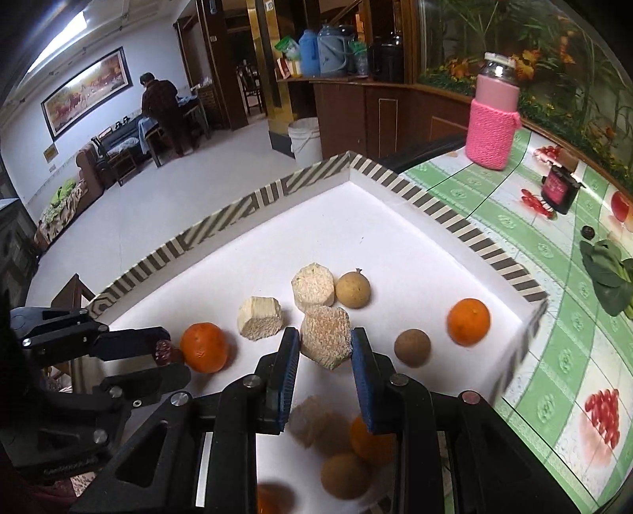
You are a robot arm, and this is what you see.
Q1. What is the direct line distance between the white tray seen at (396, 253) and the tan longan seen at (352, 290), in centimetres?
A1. 6.1

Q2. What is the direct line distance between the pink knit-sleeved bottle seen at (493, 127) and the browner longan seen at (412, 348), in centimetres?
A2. 33.1

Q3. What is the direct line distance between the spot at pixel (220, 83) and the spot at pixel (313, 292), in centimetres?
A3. 368.8

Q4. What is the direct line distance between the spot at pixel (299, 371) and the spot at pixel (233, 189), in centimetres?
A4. 190.4

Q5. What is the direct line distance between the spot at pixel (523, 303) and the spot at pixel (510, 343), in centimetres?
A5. 3.2

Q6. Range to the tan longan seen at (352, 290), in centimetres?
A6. 15.1

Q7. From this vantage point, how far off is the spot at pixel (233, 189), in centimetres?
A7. 176.1

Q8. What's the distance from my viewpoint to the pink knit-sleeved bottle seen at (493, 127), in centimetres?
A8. 23.4

